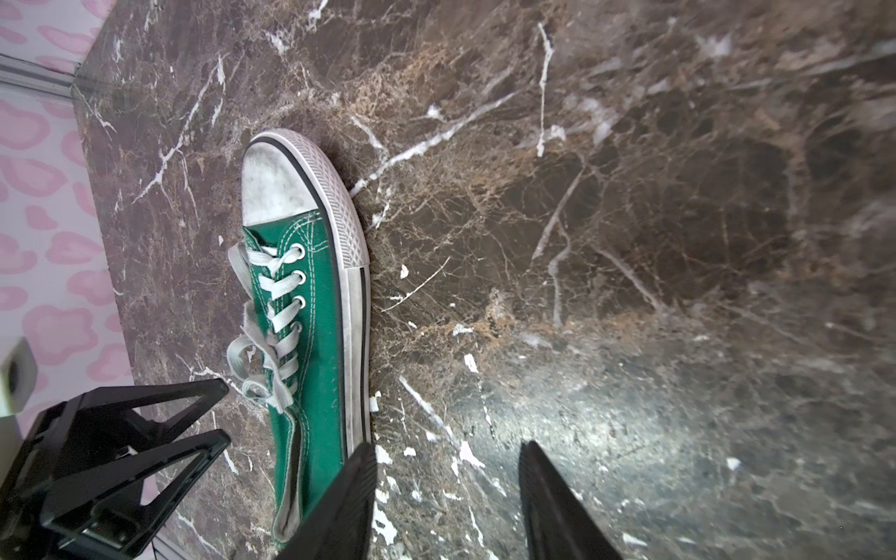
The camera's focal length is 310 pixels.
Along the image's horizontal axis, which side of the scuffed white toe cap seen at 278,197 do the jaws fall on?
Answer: Right.
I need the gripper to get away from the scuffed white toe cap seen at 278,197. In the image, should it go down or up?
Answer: Down.
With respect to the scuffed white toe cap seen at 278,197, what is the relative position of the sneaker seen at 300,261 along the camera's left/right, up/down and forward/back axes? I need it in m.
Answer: Right by 0.011 m, then down by 0.037 m, then forward by 0.007 m.
